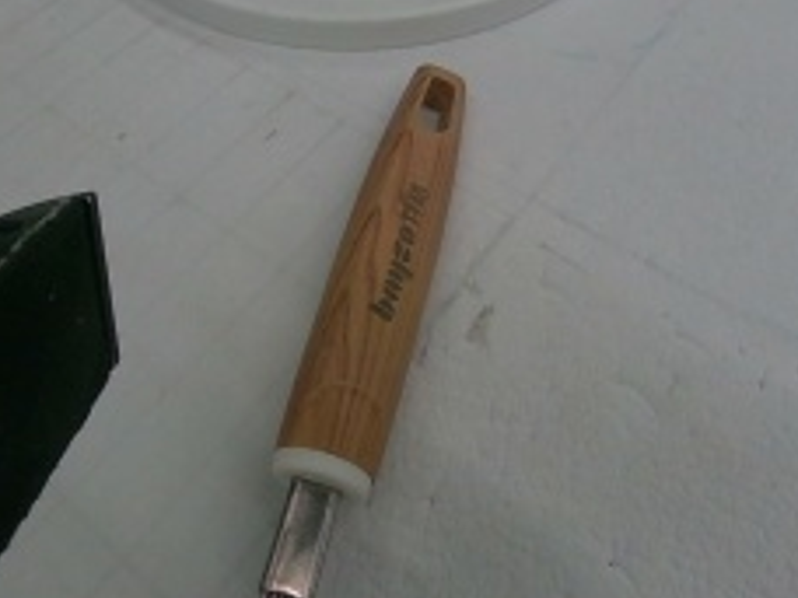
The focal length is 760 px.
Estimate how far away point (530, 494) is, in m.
0.159
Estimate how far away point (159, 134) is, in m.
0.222
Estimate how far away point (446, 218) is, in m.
0.193
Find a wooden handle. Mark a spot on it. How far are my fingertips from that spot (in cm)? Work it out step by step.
Where the fingertips would meet: pixel (447, 246), depth ≈ 11.2 cm
Wooden handle: pixel (376, 295), depth ≈ 16.5 cm
Ahead = object depth - fingertip depth = 16.5 - 11.2 = 5.3 cm
Right of the fingertips ≈ -1.1 cm
Down from the fingertips ≈ 1.5 cm
Distance = √(ahead² + right² + down²) = √(5.3² + (-1.1)² + 1.5²) = 5.6 cm
